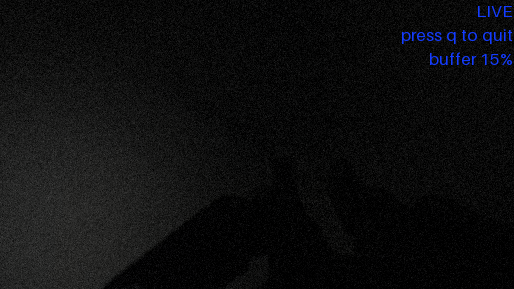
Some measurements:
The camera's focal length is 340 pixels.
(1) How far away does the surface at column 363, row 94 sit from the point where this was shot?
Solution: That's 0.20 meters.
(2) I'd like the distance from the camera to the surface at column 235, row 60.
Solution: Maybe 0.20 meters.
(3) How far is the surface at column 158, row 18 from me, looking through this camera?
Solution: That's 0.19 meters.
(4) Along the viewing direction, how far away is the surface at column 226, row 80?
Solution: 0.20 meters or so.
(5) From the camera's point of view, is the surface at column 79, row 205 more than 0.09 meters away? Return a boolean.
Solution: true
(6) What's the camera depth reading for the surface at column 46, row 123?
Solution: The surface at column 46, row 123 sits about 0.21 meters away.
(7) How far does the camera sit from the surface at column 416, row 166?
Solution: It's 0.22 meters away.
